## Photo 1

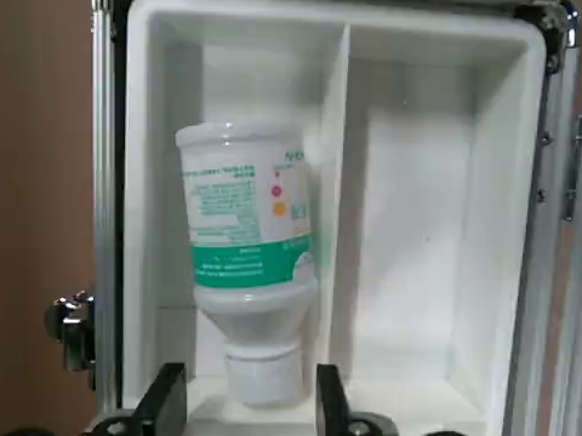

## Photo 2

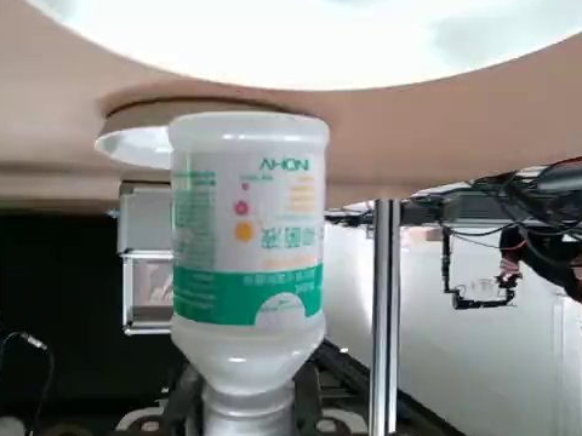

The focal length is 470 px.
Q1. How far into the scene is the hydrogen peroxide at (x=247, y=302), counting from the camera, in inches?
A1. Along the camera's viewing axis, the hydrogen peroxide at (x=247, y=302) is 5 in out.

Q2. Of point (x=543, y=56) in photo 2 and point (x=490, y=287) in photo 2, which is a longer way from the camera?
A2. Between point (x=543, y=56) in photo 2 and point (x=490, y=287) in photo 2, the one lying at greater depth is point (x=490, y=287) in photo 2.

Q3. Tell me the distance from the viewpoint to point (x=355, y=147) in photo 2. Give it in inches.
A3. Point (x=355, y=147) in photo 2 appears at a camera distance of 19 in.

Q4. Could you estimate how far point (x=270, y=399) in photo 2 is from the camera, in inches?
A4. The picture puts point (x=270, y=399) in photo 2 at a depth of 5 in.

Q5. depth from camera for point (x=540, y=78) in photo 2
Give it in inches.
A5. Point (x=540, y=78) in photo 2 has a depth from the camera of 11 in.

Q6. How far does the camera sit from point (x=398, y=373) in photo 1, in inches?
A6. Point (x=398, y=373) in photo 1 sits 8 in from the camera.

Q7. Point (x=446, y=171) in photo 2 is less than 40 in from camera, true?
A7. yes

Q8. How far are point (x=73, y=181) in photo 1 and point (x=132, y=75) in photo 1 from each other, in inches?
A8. In the real scene, point (x=73, y=181) in photo 1 and point (x=132, y=75) in photo 1 are separated by 5 in, point to point.

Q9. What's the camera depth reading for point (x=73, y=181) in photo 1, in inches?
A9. Point (x=73, y=181) in photo 1 lies at roughly 10 in from the camera.

